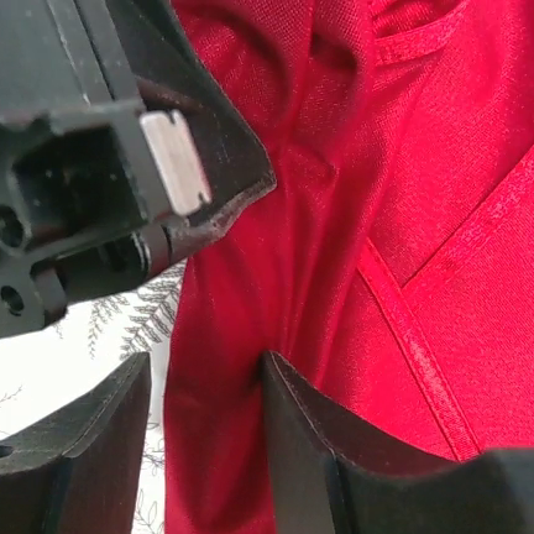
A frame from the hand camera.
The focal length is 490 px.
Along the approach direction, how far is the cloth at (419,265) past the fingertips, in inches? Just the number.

0.8

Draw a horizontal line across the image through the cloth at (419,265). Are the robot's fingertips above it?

no

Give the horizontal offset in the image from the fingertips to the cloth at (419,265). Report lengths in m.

right: 0.064

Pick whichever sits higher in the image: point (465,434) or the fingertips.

the fingertips

